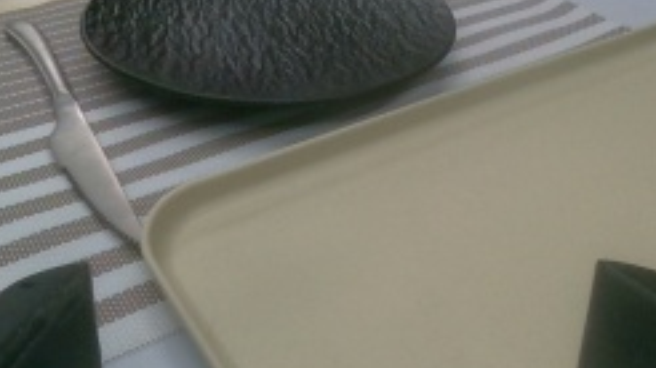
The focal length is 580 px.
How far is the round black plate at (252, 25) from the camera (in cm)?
31.8
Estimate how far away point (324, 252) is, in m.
0.219
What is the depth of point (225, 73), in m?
0.303
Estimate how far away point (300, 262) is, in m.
0.215
